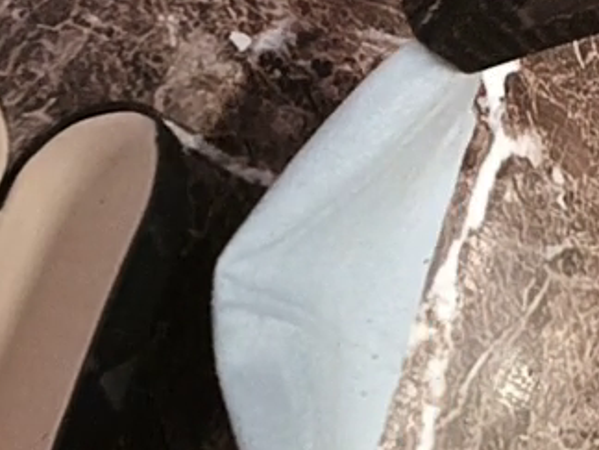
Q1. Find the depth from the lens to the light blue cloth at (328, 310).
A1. around 12.0 cm

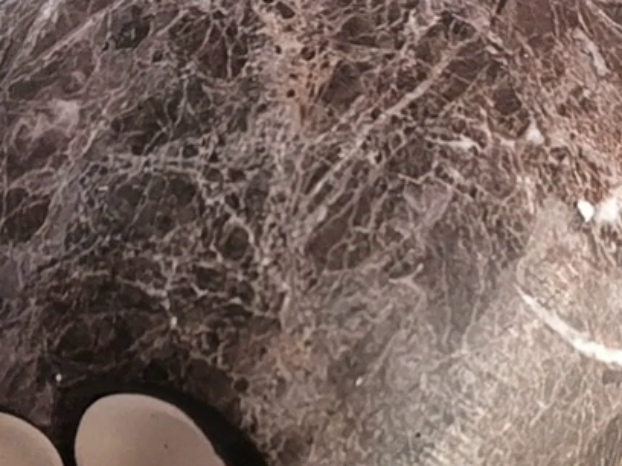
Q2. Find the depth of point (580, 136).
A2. around 13.2 cm

